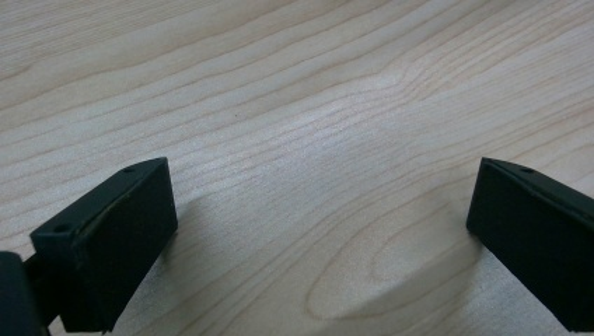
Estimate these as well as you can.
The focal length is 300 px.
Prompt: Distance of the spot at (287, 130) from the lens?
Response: It's roughly 10.7 centimetres from the lens.

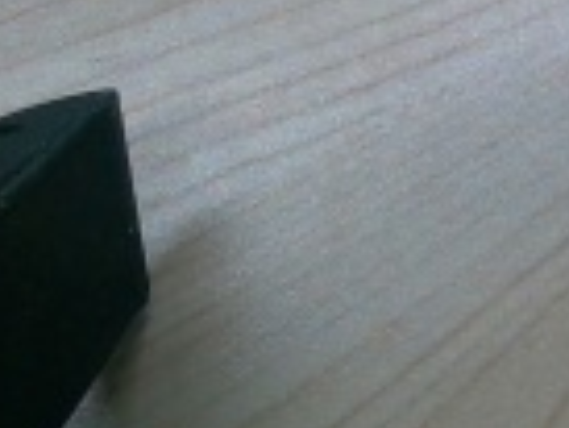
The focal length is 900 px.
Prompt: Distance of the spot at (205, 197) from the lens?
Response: It's roughly 10.2 centimetres from the lens.

